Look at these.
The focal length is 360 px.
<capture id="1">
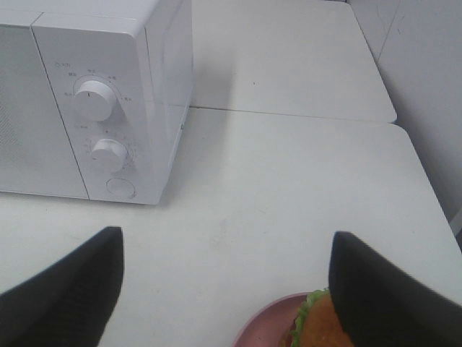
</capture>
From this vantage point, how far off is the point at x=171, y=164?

20.1 inches

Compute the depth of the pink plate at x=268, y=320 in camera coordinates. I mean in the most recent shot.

14.5 inches

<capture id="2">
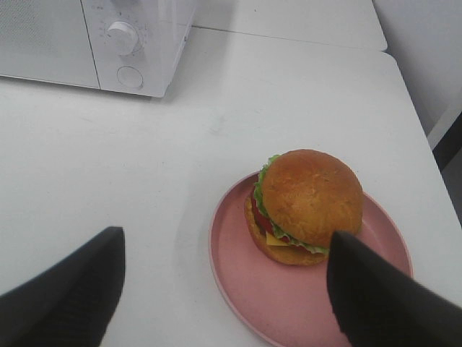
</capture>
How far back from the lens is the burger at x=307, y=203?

12.5 inches

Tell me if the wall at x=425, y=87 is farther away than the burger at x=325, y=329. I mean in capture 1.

Yes

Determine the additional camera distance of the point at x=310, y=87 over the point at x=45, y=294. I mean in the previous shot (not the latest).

24.7 inches

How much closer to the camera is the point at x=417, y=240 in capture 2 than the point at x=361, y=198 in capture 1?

3.9 inches

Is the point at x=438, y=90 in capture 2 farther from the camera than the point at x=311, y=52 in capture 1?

No

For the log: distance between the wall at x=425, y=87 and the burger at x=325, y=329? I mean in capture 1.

19.4 inches

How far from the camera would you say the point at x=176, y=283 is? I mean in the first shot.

16.2 inches

